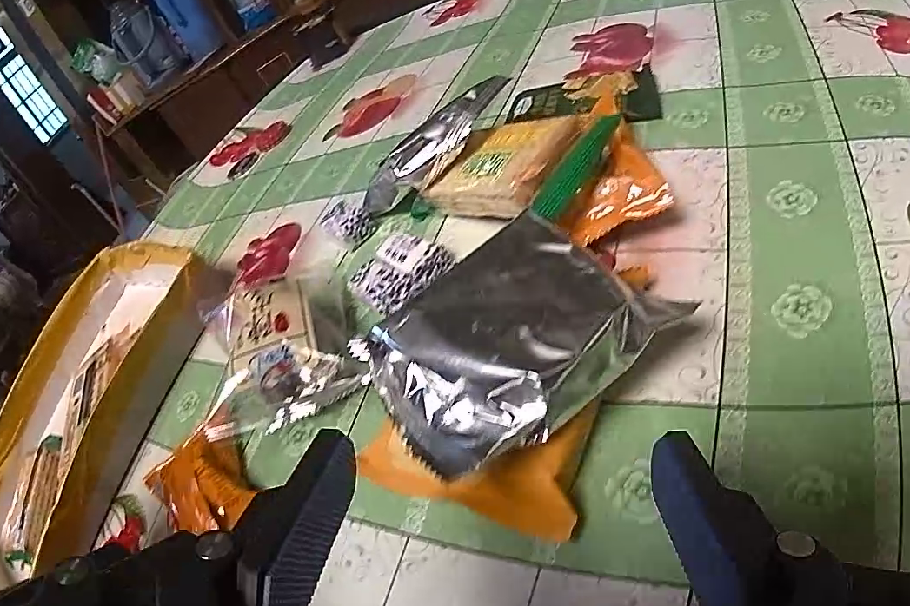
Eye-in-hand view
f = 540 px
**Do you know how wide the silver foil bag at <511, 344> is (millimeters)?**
78 millimeters

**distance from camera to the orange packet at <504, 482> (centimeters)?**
15.3 centimeters

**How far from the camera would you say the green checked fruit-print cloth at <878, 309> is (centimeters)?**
15.3 centimeters

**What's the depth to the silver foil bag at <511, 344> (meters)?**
0.152 meters

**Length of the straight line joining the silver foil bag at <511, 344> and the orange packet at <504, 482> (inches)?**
1.6 inches

